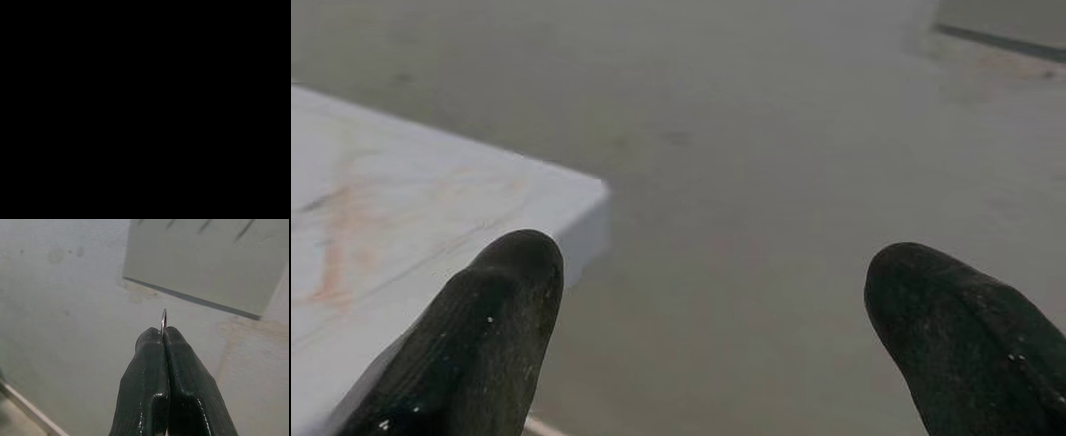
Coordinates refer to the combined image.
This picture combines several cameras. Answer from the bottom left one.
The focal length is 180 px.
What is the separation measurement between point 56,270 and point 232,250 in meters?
0.450

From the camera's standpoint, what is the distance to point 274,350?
0.306 metres

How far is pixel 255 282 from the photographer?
0.294 m

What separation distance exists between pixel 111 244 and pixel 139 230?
0.075 metres

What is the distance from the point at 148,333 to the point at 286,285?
0.294 meters

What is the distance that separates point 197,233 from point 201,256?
0.128 feet

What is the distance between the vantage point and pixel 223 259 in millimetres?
308

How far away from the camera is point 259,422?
0.344m

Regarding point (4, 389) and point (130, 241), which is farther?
point (4, 389)

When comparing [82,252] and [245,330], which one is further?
[82,252]

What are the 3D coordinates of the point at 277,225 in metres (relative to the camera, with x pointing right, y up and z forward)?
(0.195, 0.147, 0.266)

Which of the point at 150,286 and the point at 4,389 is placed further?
the point at 4,389

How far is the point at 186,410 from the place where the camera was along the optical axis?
0.057 metres

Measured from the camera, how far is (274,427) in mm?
333

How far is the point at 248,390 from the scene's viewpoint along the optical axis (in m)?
0.340

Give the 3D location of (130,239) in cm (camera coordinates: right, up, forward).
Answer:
(-2.8, 18.0, 38.1)

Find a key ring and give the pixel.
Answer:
(163, 319)

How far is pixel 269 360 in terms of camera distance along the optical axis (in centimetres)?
31.3
